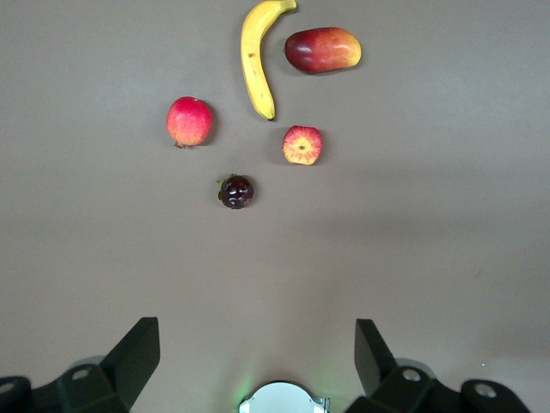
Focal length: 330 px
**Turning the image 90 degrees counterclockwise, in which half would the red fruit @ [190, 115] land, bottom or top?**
bottom

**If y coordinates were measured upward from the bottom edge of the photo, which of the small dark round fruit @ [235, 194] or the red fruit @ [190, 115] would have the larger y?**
the red fruit

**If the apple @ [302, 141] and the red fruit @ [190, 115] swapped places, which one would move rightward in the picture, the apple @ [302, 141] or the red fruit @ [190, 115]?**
the red fruit

